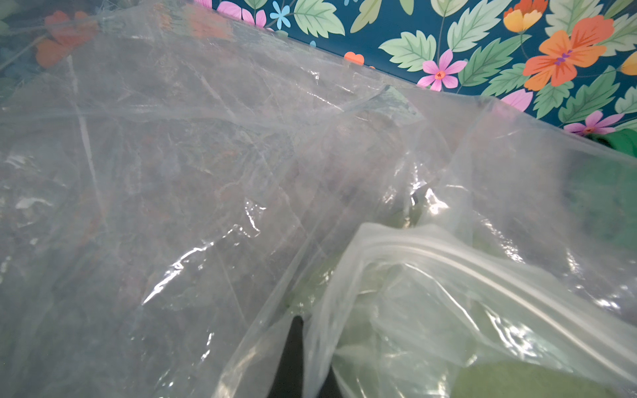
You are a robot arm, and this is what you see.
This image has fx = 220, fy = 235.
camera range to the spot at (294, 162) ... 9 inches
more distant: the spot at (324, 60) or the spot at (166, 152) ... The spot at (324, 60)
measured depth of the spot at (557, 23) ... 10 inches
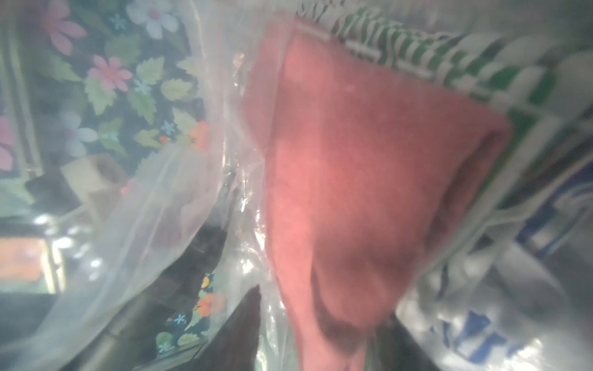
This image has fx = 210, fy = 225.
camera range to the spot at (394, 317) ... 3 inches
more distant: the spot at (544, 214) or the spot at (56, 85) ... The spot at (56, 85)
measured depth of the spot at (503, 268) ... 4 inches
